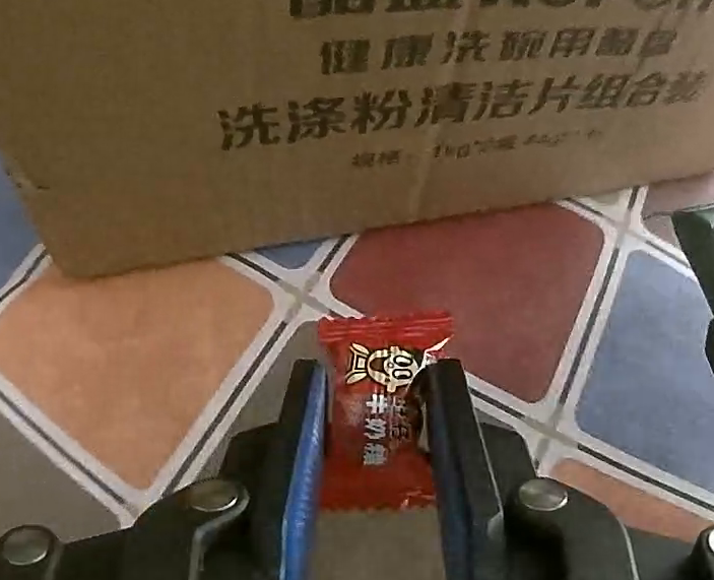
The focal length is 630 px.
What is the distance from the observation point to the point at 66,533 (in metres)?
0.137

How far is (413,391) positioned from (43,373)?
10.5 cm

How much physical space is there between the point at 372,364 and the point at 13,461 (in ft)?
0.332

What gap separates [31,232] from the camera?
0.179m

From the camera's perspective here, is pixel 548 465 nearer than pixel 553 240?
Yes

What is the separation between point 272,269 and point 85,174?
63 mm

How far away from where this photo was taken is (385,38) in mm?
117

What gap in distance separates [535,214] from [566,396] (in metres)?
0.061

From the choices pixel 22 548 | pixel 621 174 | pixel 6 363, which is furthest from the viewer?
pixel 621 174

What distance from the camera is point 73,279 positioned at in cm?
17.1

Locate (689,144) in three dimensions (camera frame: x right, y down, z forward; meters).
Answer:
(0.109, -0.045, 0.180)

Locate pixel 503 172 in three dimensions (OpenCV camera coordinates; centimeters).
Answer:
(4.1, -3.3, 16.9)

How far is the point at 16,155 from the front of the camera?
0.119 meters

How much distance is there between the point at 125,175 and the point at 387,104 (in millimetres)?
62

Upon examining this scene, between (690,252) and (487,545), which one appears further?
(690,252)

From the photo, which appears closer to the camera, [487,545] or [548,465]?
[487,545]

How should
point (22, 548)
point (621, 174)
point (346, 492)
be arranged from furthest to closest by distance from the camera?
point (621, 174) → point (346, 492) → point (22, 548)

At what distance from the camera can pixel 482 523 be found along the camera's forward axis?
0.075 metres

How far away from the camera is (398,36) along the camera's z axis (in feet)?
0.383

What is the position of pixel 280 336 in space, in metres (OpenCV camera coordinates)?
(-0.021, 0.013, 0.168)

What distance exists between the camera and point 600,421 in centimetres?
16.1

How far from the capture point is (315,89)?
0.412 feet

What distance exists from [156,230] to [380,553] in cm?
9.8
